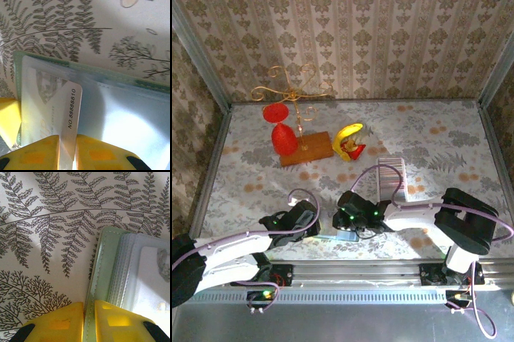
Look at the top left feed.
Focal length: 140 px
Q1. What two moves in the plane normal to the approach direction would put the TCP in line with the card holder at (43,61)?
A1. 0.018 m left and 0.043 m up to line up with the card holder at (43,61).

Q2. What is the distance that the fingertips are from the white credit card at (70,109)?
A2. I estimate 0.023 m.

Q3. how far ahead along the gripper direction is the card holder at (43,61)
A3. 0.043 m along the approach axis.

